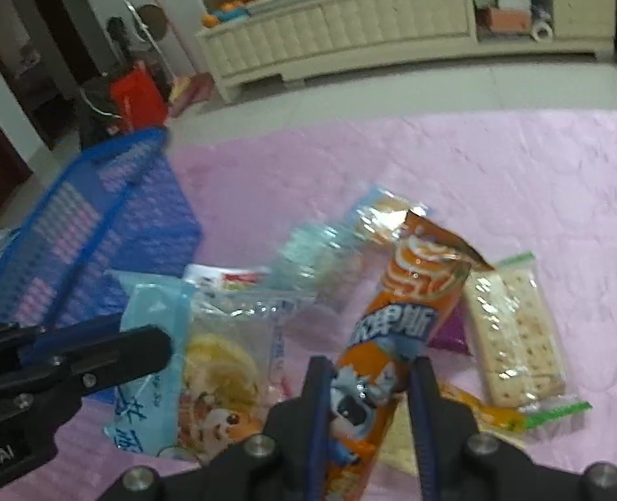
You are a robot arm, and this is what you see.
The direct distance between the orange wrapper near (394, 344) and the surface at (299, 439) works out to 37 mm.
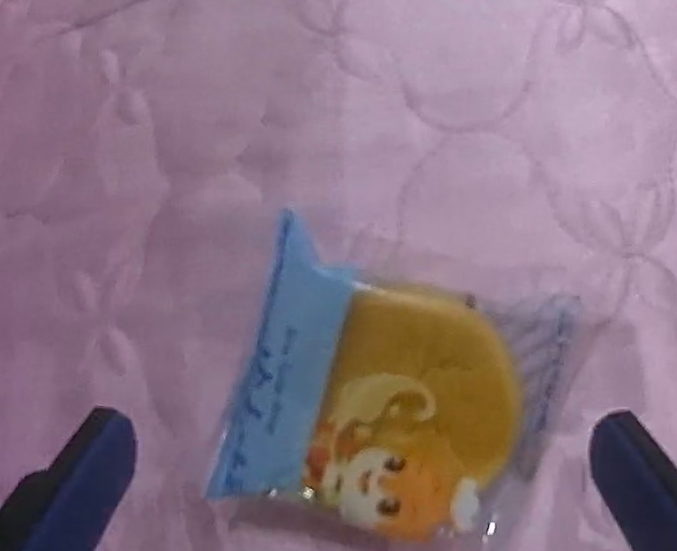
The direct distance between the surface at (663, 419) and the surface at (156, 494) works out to 136 mm.
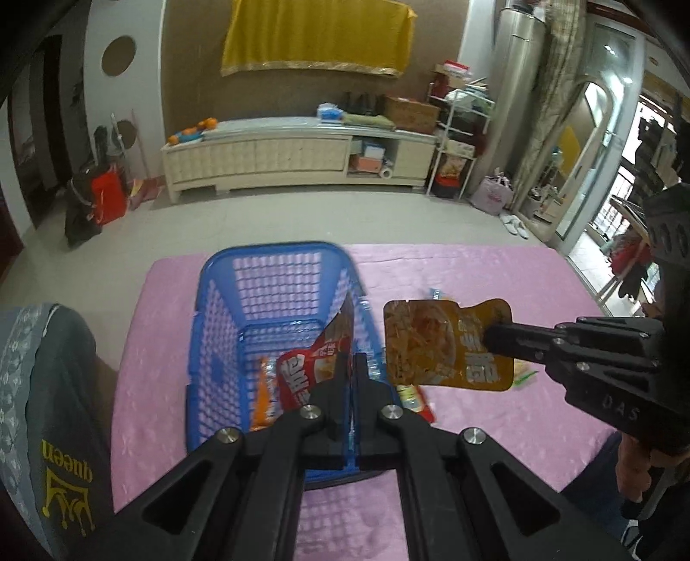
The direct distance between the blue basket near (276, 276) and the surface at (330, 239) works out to 945 mm.
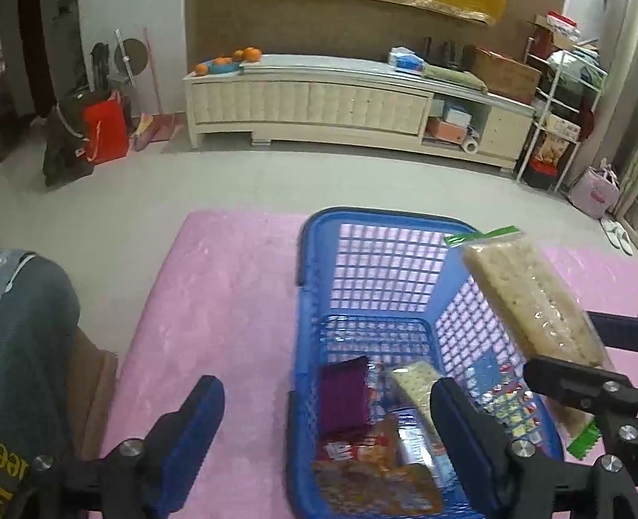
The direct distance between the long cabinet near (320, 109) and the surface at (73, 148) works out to 1221 mm.
